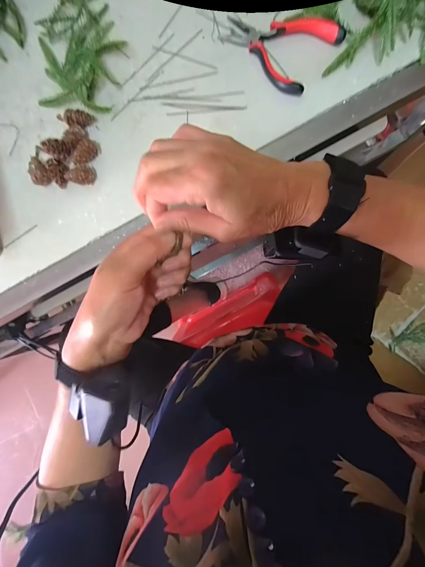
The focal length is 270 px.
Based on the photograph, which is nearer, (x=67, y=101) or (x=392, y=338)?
(x=67, y=101)

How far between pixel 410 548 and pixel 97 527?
0.804 feet

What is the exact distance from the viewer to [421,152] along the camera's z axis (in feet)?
2.37

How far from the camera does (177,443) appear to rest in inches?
10.83

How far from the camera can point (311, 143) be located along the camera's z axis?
0.32 meters

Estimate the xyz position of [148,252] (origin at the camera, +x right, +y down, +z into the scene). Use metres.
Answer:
(-0.051, -0.024, 0.212)

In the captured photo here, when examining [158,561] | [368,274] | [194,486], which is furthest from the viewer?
[368,274]

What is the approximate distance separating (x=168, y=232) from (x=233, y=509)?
199 millimetres

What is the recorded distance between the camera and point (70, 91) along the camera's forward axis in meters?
0.33

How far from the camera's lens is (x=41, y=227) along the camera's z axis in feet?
1.17

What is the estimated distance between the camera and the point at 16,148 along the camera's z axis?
1.183 feet

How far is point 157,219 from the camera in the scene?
0.21m

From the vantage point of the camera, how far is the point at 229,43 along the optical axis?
1.078 ft

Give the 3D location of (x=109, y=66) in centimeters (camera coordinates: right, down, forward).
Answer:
(-13.4, -28.1, 34.6)

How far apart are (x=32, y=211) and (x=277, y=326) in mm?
394

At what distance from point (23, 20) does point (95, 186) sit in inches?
9.68

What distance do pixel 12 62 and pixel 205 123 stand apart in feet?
0.93

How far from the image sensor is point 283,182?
0.19m

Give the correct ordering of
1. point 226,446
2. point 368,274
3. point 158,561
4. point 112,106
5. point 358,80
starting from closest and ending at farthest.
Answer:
1. point 158,561
2. point 226,446
3. point 358,80
4. point 112,106
5. point 368,274

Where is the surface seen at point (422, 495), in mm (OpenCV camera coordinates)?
(115, 116, 145)

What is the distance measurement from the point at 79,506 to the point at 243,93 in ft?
1.57

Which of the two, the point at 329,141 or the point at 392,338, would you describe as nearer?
the point at 329,141
